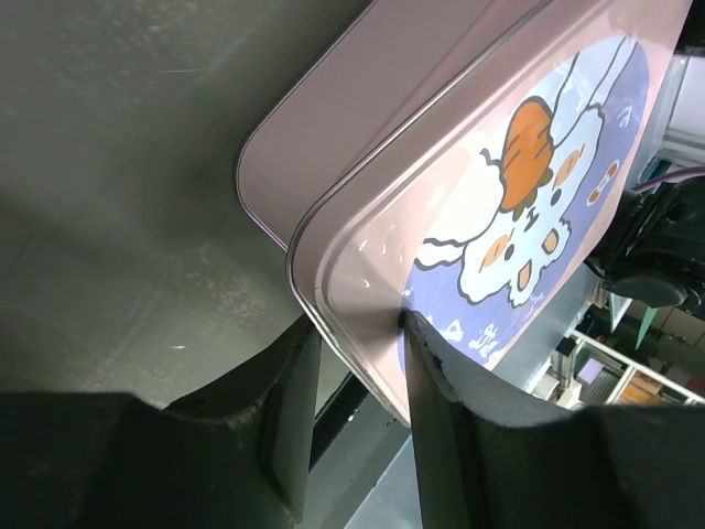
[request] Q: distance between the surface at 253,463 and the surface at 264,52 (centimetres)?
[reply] 11.6cm
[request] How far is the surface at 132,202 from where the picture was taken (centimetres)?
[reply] 12.2cm
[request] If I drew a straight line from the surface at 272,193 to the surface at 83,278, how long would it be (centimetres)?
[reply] 5.9cm
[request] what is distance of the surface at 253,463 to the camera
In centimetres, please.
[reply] 6.2cm
